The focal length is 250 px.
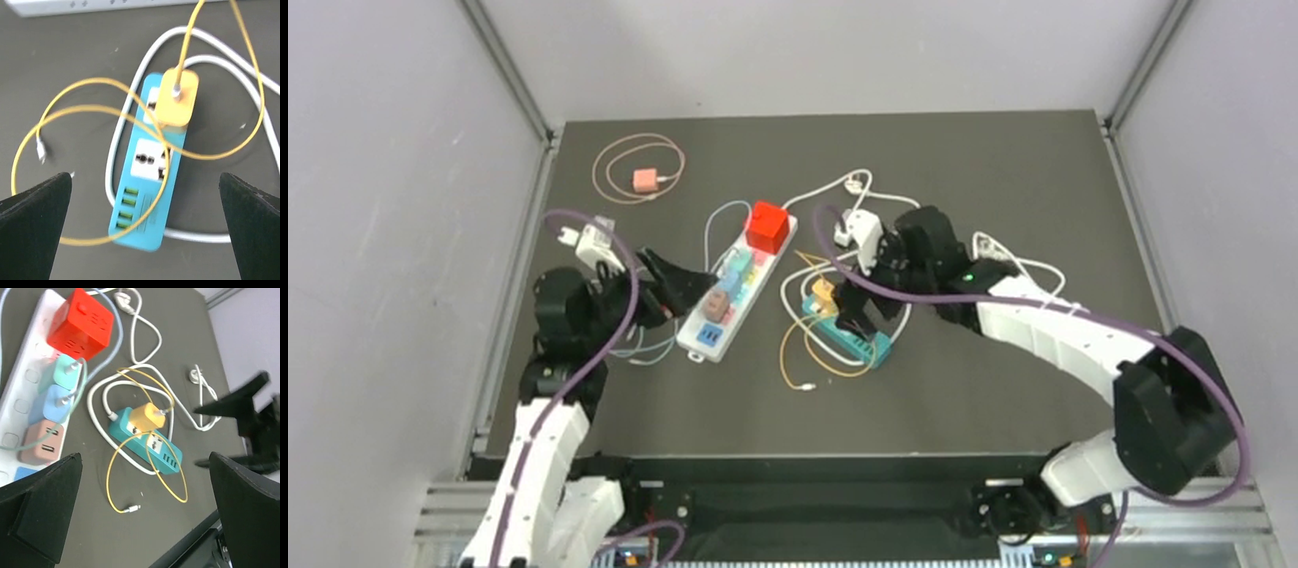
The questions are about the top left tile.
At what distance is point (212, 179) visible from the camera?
0.823 feet

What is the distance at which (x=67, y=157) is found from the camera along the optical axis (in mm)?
269

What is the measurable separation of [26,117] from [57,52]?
78 millimetres

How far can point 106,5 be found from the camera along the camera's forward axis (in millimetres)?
263

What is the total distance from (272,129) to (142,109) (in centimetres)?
13.2

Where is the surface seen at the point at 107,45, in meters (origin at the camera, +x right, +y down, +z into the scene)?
(-0.035, -0.102, 0.271)

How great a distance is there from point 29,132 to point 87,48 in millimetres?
111

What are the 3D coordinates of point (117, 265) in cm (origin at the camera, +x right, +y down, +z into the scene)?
(-2.4, 13.0, 25.6)

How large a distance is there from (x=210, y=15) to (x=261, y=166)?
0.550ft

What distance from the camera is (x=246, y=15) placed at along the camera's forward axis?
0.256 meters

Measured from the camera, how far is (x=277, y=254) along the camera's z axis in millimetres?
81

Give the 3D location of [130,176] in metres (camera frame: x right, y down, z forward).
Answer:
(-0.008, 0.033, 0.225)

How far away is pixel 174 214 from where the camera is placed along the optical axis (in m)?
0.253

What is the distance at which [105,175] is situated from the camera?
10.34 inches

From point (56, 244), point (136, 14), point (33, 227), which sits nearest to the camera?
point (33, 227)

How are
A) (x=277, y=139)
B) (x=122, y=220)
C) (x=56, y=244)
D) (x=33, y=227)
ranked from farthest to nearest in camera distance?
(x=277, y=139)
(x=122, y=220)
(x=56, y=244)
(x=33, y=227)

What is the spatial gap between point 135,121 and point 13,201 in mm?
144

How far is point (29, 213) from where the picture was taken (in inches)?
3.83

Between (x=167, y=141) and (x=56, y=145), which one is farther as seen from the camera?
(x=56, y=145)

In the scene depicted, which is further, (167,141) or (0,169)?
(0,169)

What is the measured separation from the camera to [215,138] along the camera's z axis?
25.3 centimetres

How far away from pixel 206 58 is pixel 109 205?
0.182m

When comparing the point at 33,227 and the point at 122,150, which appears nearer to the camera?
the point at 33,227
